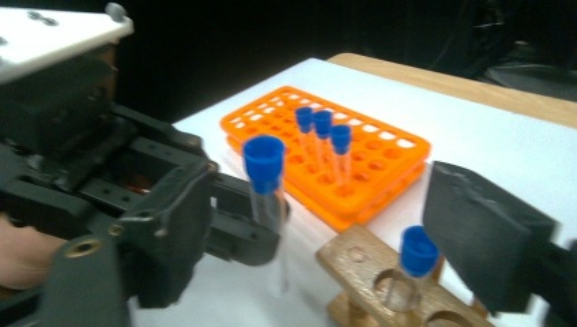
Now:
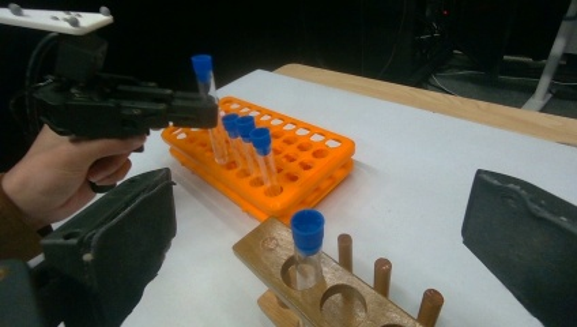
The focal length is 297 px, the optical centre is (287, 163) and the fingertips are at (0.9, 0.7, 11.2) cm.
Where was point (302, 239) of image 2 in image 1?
[416, 261]
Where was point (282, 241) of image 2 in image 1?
[371, 254]
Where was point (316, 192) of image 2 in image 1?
[386, 195]
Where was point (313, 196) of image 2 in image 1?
[382, 199]
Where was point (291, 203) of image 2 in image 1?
[363, 206]
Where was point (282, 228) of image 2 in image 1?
[369, 239]
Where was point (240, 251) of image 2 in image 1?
[324, 260]
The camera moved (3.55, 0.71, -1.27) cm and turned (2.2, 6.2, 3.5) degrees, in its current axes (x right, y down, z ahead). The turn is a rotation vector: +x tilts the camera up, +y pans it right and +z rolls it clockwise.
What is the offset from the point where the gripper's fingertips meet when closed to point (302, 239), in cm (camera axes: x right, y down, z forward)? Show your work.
Same point in image 1: (416, 261)
Lens distortion: small
With the camera's turn undone = (416, 261) rotated by (-2.2, -6.2, -3.5) degrees = (387, 263)
Disparity in x = 387 - 302 = 85 px
Pixels from centre = 387 - 287 = 100 px
Depth = (focal length * move right - pixels from centre * move ahead) / disparity = (297 * 3.55 - 100 * (-1.27)) / 85 = (1054.35 - (-127)) / 85 = 1181.35 / 85 = 13.9 cm
Right of the camera = (x - centre x) * depth / focal length = (302 - 287) * 13.9 / 297 = 0.7 cm
Down from the camera = (y - centre y) * depth / focal length = (239 - 163) * 13.9 / 297 = 3.6 cm
Offset = (right, down, depth) - fingertips = (0.7, 3.6, 13.9) - (0.9, 0.7, 11.2) = (-0.2, 2.9, 2.7) cm
If I closed now, would that point be between the fingertips? no
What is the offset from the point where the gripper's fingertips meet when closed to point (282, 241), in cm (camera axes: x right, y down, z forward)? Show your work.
Same point in image 1: (371, 254)
Lens distortion: small
With the camera's turn undone = (371, 254) rotated by (-2.2, -6.2, -3.5) degrees = (344, 260)
Disparity in x = 344 - 282 = 62 px
Pixels from centre = 344 - 287 = 57 px
Depth = (focal length * move right - pixels from centre * move ahead) / disparity = (297 * 3.55 - 57 * (-1.27)) / 62 = (1054.35 - (-72.39)) / 62 = 1126.74 / 62 = 18.2 cm
Right of the camera = (x - centre x) * depth / focal length = (282 - 287) * 18.2 / 297 = -0.3 cm
Down from the camera = (y - centre y) * depth / focal length = (241 - 163) * 18.2 / 297 = 4.8 cm
Offset = (right, down, depth) - fingertips = (-0.3, 4.8, 18.2) - (0.9, 0.7, 11.2) = (-1.2, 4.1, 7.0) cm
If I closed now, would that point be between the fingertips? no
